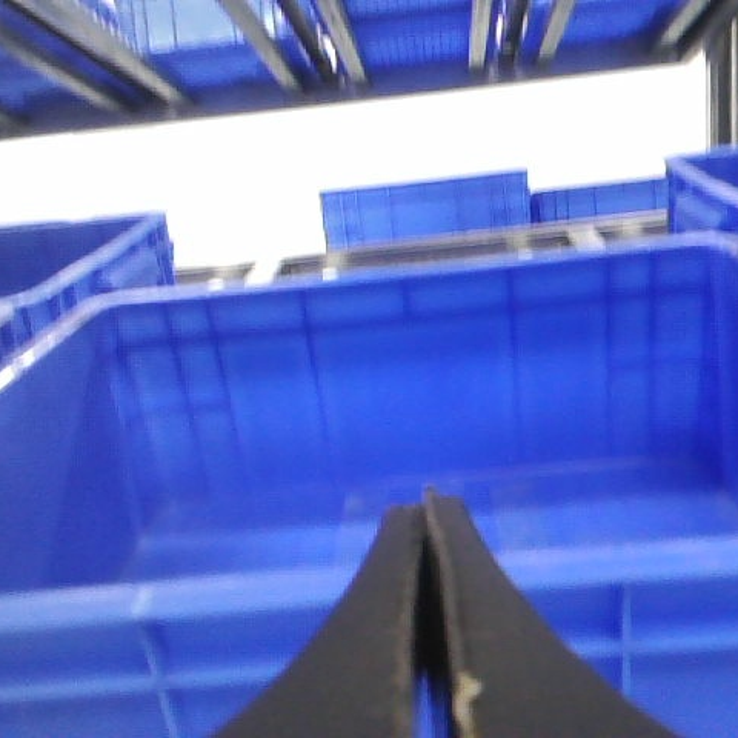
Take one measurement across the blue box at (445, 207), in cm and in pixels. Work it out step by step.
Real size ≈ 43.0 cm
Opposite edges: (325, 221), (528, 198)
Size in the image = √((528 - 325)² + (221 - 198)²) = 204 px
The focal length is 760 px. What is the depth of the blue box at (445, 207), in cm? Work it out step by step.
Distance = focal length × real size / size in the image = 760 × 43.0 / 204 = 160.2 cm
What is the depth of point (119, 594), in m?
0.224
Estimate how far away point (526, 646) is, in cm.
7.5
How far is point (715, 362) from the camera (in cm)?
51.0
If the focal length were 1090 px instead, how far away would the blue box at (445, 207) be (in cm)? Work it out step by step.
Distance = focal length × real size / size in the image = 1090 × 43.0 / 204 = 229.8 cm
